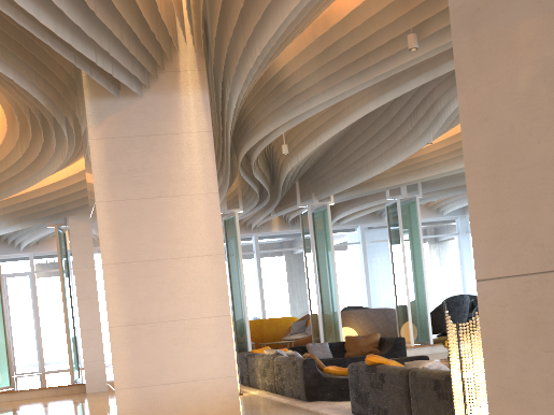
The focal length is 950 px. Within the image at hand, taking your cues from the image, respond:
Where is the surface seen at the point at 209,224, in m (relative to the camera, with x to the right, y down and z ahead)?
(-0.69, 0.17, 9.70)

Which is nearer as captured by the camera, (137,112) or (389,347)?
(137,112)

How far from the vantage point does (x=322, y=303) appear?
21.0 m

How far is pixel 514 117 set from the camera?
116 cm

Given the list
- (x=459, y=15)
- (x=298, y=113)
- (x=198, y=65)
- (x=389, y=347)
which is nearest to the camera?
(x=459, y=15)

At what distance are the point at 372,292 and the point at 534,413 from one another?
27.2 meters

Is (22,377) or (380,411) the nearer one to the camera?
(380,411)

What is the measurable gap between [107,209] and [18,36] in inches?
77.1

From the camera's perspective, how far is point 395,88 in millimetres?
11095

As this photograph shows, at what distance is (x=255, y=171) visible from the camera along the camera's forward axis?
16141 mm

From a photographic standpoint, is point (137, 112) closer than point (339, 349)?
Yes

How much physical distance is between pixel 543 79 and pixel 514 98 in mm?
68

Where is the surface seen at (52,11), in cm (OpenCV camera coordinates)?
(-170, -147, 734)

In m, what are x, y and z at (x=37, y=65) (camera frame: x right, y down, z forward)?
(-2.22, -1.31, 8.94)

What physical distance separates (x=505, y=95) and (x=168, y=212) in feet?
28.0

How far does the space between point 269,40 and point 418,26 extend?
141 centimetres

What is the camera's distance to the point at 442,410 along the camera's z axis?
7930mm

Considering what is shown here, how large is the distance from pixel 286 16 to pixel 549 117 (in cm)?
670

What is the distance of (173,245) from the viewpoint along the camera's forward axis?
9.58 metres

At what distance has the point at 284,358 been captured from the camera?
525 inches

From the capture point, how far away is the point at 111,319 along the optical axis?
9.34m

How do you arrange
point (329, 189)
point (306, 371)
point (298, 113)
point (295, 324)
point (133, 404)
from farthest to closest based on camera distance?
point (295, 324) > point (329, 189) > point (306, 371) > point (298, 113) > point (133, 404)

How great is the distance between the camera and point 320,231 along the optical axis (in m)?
20.9
